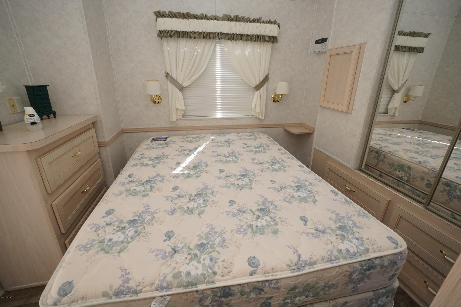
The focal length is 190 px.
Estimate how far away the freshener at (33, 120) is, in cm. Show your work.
Endpoints: (28, 106), (34, 131)
Actual size: about 16.6 cm
Size in pixels = sqrt((34 - 28)^2 + (131 - 106)^2) = 26 px
Distance = focal length * actual size / size in pixels = 190 * 16.6 / 26 = 121.3 cm
